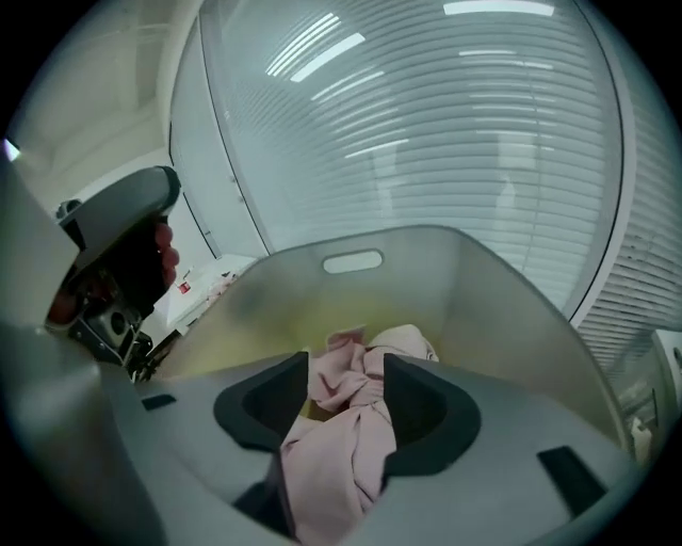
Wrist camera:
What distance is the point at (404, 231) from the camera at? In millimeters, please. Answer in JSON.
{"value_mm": 186}
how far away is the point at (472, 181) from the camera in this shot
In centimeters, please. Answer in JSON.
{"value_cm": 21.4}
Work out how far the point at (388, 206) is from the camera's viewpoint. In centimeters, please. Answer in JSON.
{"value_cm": 34.0}
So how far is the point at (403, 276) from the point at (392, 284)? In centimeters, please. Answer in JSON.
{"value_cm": 2.0}
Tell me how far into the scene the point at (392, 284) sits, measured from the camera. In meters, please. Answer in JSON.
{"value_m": 0.230}
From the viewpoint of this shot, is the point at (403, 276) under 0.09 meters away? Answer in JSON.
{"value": false}
